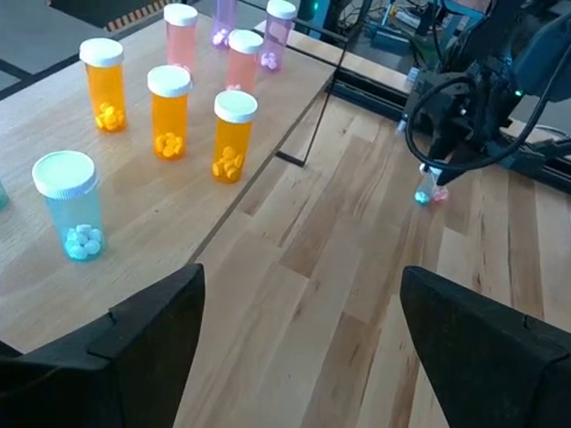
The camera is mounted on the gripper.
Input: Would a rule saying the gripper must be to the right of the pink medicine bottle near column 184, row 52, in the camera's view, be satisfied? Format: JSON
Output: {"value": "yes"}
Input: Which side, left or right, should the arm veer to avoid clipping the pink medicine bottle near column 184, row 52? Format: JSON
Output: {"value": "right"}
